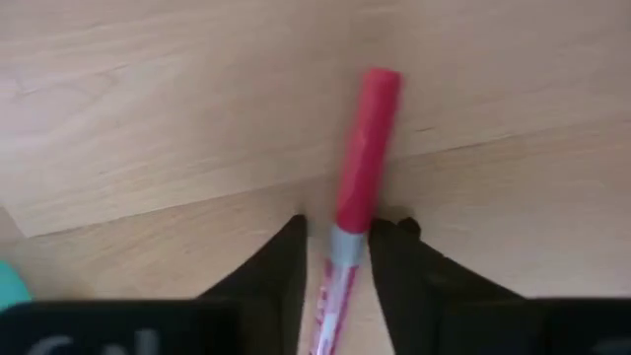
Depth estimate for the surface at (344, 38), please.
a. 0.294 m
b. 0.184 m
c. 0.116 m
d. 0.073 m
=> d.
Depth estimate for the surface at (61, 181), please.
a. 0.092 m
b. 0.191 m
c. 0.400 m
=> a.
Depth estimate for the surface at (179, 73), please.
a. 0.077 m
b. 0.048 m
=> a.
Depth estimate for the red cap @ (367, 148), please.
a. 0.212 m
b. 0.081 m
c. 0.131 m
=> b.
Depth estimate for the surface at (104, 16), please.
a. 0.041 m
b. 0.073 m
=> b.
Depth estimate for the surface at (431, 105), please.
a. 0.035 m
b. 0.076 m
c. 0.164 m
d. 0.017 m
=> b.
